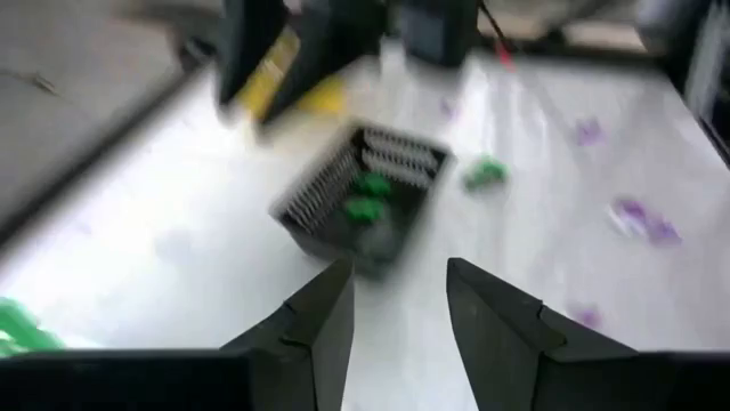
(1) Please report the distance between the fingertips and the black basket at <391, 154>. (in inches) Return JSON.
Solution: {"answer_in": 11.6}
